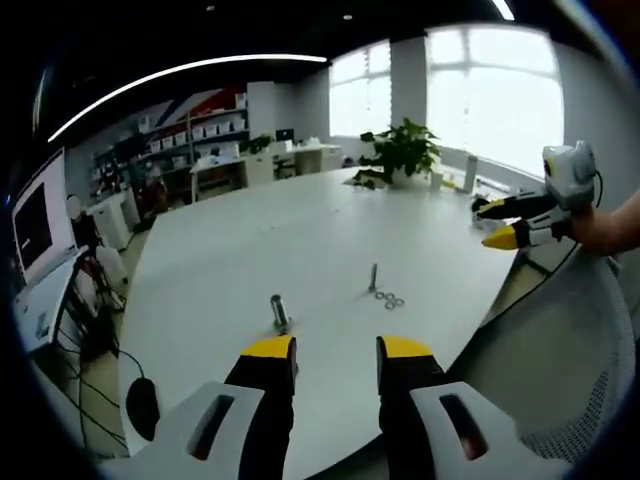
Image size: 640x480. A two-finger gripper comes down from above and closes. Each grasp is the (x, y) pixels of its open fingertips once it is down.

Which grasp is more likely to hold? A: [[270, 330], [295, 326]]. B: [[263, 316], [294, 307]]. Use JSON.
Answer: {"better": "B", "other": "misses"}

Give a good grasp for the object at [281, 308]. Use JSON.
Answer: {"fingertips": [[267, 315], [291, 309]]}

